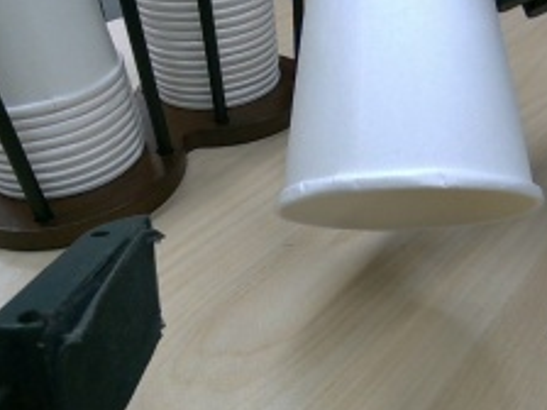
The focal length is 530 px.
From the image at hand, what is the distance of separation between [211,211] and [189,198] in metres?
0.01

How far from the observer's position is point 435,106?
0.12m

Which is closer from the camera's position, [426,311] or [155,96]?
[426,311]

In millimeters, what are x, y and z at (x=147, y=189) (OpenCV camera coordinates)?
(-55, -7, 239)

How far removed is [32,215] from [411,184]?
17.2cm

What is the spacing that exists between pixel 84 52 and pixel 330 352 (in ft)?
0.50

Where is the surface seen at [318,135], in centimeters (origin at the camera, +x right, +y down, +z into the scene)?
(1.2, -1.8, 13.4)

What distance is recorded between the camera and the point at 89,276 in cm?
7.8

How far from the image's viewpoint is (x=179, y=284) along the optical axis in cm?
20.4

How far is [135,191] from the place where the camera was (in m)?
0.24

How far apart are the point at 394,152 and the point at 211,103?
184 millimetres

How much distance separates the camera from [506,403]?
152mm

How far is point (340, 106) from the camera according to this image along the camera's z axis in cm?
13.1

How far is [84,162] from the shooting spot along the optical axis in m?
0.23

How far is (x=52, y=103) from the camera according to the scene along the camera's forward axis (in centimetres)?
21.3

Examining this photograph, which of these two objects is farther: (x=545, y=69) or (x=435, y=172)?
(x=545, y=69)

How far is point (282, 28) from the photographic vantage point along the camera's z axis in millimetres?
430

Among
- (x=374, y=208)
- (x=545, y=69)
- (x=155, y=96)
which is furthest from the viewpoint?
(x=545, y=69)

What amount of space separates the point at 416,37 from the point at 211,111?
0.575 feet

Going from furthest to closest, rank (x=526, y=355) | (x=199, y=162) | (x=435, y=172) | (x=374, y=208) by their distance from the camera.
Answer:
1. (x=199, y=162)
2. (x=526, y=355)
3. (x=374, y=208)
4. (x=435, y=172)

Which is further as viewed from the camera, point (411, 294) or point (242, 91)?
point (242, 91)

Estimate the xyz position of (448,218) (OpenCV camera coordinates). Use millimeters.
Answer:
(49, 4, 146)
